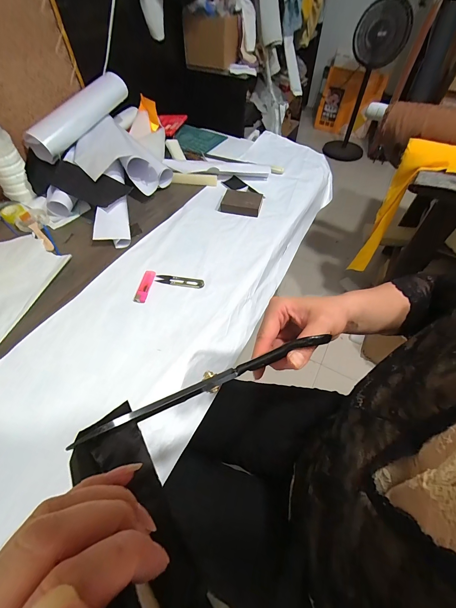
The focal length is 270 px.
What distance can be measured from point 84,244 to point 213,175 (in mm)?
399

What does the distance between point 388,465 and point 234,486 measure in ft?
0.92

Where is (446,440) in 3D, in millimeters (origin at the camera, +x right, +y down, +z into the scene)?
(165, 104, 203)

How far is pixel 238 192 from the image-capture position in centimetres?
70.3

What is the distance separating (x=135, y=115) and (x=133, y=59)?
53.2 centimetres

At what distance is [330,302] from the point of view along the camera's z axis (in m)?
0.30

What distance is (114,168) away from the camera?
672mm

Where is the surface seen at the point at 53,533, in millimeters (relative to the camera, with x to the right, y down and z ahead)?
(-59, 78, 91)

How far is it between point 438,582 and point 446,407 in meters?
0.11

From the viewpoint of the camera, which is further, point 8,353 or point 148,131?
point 148,131

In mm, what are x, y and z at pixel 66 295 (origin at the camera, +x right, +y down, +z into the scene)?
(-321, -16, 532)

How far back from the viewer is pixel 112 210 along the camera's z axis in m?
0.63

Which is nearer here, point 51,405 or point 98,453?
point 98,453

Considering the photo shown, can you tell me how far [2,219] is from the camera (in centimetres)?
67.0

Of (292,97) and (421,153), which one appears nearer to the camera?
(421,153)

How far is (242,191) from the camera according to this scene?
0.72 metres

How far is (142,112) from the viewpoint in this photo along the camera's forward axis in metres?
0.91

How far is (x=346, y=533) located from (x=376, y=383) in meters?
0.14

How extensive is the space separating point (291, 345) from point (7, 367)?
461 mm

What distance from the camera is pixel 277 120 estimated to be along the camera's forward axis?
144.8cm

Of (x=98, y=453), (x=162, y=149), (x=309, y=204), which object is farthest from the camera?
(x=162, y=149)

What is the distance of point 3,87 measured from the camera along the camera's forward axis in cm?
64.2

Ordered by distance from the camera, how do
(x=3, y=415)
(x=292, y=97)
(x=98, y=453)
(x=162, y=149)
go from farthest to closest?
(x=292, y=97)
(x=162, y=149)
(x=3, y=415)
(x=98, y=453)
